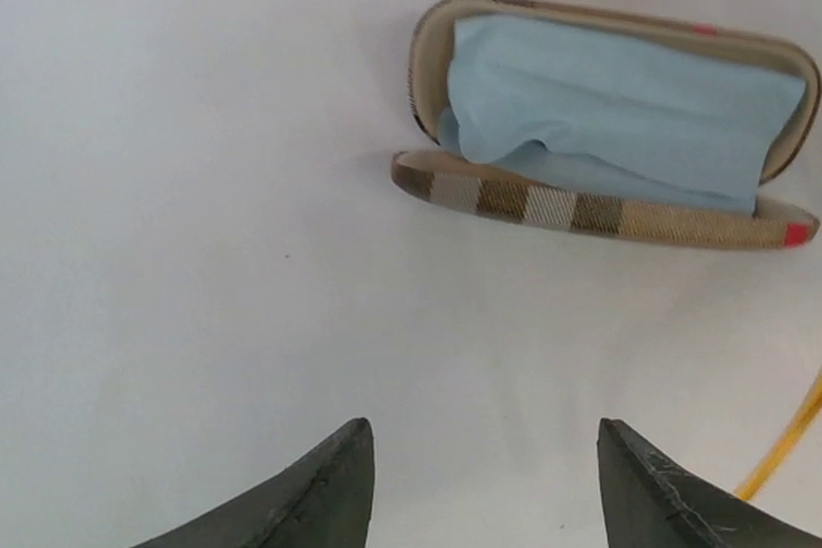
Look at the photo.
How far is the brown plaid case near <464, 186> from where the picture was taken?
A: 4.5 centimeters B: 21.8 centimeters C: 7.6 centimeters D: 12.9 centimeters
B: 21.8 centimeters
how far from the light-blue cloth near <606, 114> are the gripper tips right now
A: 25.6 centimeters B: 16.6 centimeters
B: 16.6 centimeters
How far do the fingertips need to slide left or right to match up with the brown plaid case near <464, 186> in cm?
left: 0.7 centimeters
